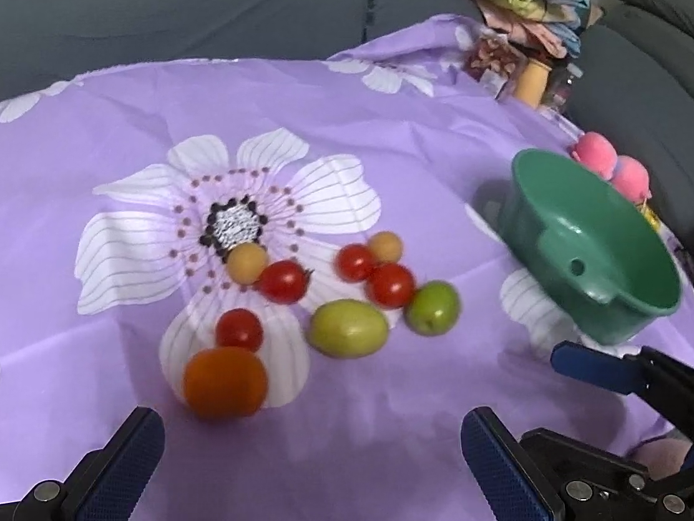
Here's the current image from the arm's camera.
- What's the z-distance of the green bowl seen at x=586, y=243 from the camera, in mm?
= 349
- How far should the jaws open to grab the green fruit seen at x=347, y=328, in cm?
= 4.6
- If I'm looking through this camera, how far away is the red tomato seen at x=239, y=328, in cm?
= 20.7
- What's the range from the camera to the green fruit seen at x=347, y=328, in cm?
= 21.1
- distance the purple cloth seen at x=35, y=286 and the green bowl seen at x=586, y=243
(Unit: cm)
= 51.0
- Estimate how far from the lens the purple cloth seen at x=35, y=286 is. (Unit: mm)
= 204
